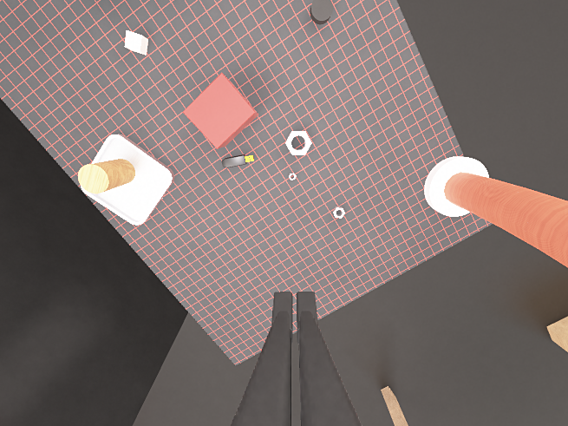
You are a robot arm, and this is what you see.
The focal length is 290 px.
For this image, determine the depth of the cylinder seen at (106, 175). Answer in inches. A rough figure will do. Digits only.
14
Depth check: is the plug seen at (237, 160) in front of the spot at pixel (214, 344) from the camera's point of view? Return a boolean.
true
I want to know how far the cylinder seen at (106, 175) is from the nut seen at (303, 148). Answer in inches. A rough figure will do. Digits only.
10
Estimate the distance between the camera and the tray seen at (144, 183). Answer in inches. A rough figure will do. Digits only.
17
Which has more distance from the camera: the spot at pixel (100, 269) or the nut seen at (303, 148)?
spot at pixel (100, 269)
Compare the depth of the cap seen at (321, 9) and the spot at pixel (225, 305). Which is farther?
spot at pixel (225, 305)
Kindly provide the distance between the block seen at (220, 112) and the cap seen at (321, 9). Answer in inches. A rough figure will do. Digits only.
7
